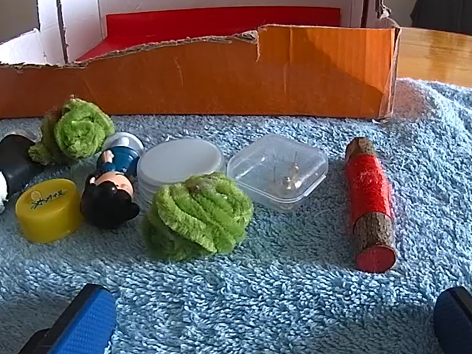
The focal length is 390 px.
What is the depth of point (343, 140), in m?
0.201
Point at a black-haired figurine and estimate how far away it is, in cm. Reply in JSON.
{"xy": [111, 195], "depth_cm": 14.0}
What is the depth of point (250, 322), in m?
0.112
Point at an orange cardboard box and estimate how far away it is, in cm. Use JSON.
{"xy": [200, 82], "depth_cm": 21.6}
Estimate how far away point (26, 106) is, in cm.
23.3
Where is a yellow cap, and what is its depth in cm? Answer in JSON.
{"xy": [48, 208], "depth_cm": 13.7}
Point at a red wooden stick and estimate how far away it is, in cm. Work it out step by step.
Position in the image: (370, 204)
Edge pixels: (348, 206), (393, 203)
Apparent span = sqrt((393 - 348)**2 + (206 - 203)**2) = 45 px
True span ~ 1.7 cm
Distance from the camera = focal length * true span / apparent span = 390 * 1.7 / 45 = 14.7 cm
